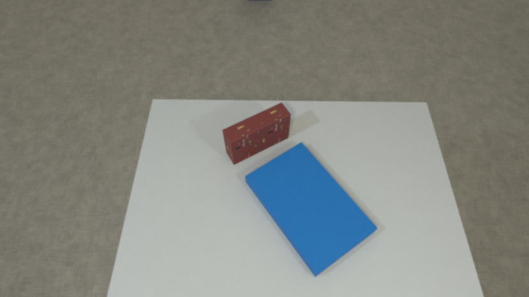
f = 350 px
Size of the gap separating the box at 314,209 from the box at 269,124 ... 1.3 inches
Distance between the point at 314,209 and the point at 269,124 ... 6.9 inches
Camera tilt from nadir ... 31 deg
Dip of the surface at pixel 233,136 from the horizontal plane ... 0 deg
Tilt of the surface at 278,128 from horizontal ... 90 deg
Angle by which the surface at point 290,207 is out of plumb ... 90 deg
